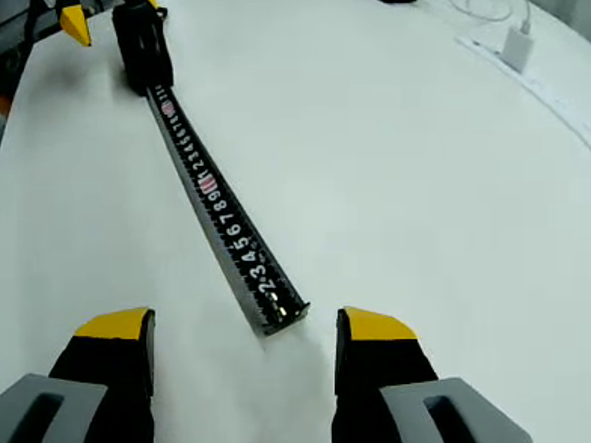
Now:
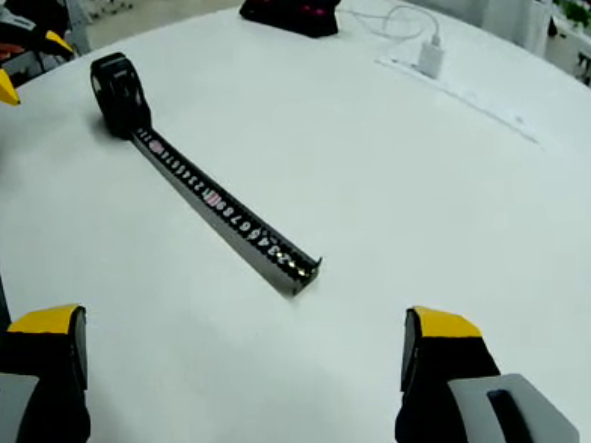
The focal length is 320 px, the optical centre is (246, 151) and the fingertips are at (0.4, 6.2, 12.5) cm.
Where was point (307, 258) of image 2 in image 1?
[295, 295]
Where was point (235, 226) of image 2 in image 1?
[222, 227]
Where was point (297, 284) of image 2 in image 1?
[272, 325]
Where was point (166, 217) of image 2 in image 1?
[157, 197]
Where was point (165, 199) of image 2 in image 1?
[162, 174]
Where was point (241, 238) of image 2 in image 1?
[224, 246]
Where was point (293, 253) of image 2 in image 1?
[279, 283]
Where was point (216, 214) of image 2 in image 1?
[205, 206]
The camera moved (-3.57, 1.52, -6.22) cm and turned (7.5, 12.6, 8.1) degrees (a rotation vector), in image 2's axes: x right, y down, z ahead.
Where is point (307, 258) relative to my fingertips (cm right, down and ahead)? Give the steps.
Same point in image 1: (295, 295)
Lens distortion: large, but it has little effect on this depth
Without the rotation = (295, 295) rotated by (-7.5, -12.6, -8.1) degrees = (249, 342)
Parallax in y = 342 − 258 = 84 px
Pixels from centre = 342 − 151 = 191 px
Depth = (focal length × move down − pixels from centre × move ahead) ÷ parallax = (320 × 1.52 − 191 × (-6.22)) ÷ 84 = (486.4 − (-1188.02)) ÷ 84 = 1674.42 ÷ 84 = 19.9 cm
Right of the camera ≈ 4.0 cm
Down from the camera ≈ 7.0 cm
Offset = (right, down, depth) − fingertips = (4.0, 7.0, 19.9) − (0.4, 6.2, 12.5) = (3.6, 0.8, 7.4) cm
Is that point where the fingertips would close? no
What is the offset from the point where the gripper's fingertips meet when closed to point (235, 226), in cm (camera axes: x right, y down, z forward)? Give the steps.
Same point in image 1: (222, 227)
Lens distortion: small
Without the rotation = (222, 227) rotated by (-7.5, -12.6, -8.1) degrees = (162, 285)
Parallax in x = 162 − 235 = -73 px
Pixels from centre = 162 − 246 = -84 px
Depth = (focal length × move right − pixels from centre × move ahead) ÷ parallax = (320 × (-3.57) − (-84) × (-6.22)) ÷ (-73) = (-1142.4 − 522.48) ÷ (-73) = -1664.88 ÷ (-73) = 22.8 cm
Right of the camera = (x − centre x) × depth ÷ focal length = (235 − 246) × 22.8 ÷ 320 = -0.8 cm
Down from the camera = (y − centre y) × depth ÷ focal length = (226 − 151) × 22.8 ÷ 320 = 5.3 cm
Offset = (right, down, depth) − fingertips = (-0.8, 5.3, 22.8) − (0.4, 6.2, 12.5) = (-1.2, -0.9, 10.3) cm
Is that point where the fingertips would close? no
